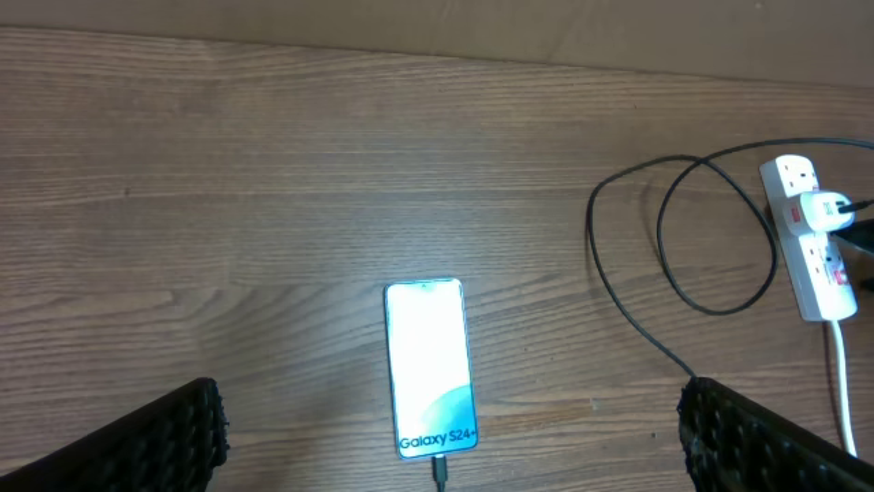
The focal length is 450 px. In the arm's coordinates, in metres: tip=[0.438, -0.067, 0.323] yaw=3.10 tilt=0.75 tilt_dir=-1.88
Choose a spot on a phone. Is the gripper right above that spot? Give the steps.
Phone: pixel (426, 323)
Going straight down, the gripper lands at: (348, 372)
Offset right in the picture ≈ 0.069 m
Offset up in the picture ≈ 0.046 m
Picture right, in the arm's axes = (cos(yaw), sin(yaw)) = (cos(3.10), sin(3.10)) = (-0.999, 0.042)
Picture up, in the arm's axes = (-sin(yaw), cos(yaw)) = (-0.042, -0.999)
Move = offset right · picture right + offset up · picture up = 0.069 · (-0.999, 0.042) + 0.046 · (-0.042, -0.999) = (-0.071, -0.043) m
New position = tip + move = (0.438, -0.067) + (-0.071, -0.043) = (0.367, -0.110) m
Length of the move = √((-0.071)² + (-0.043)²) = 0.083 m
Lined up (within 0.02 m)? 0.083 ≥ 0.02, so no
